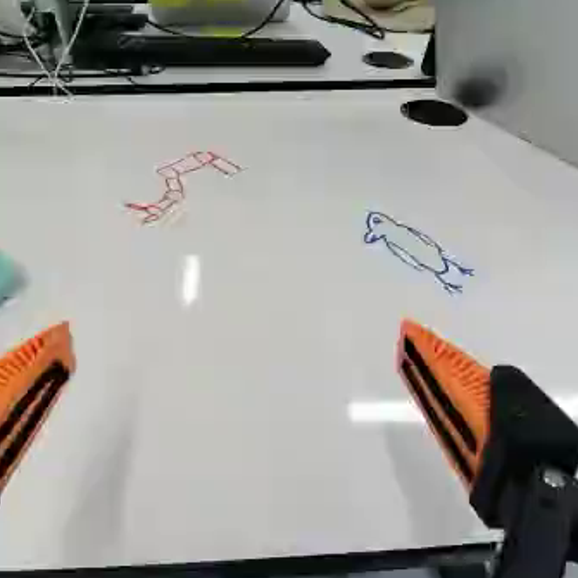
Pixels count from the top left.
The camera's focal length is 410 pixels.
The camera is 9.5 in above the tabletop.
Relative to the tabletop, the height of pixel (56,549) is 0.0 in.
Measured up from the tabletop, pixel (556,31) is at 5.2 in.
